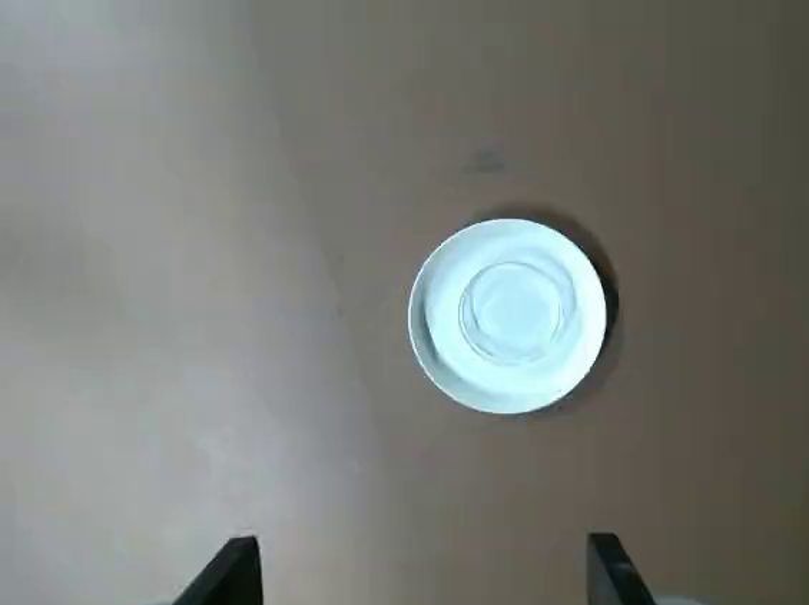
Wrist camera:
gripper-frame vertical shift to the round white plate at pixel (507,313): 4.1 cm up.
approach-axis distance from fingertips to the round white plate: 38.9 cm.
the round white plate offset from gripper (L/R): 5.3 cm to the right.
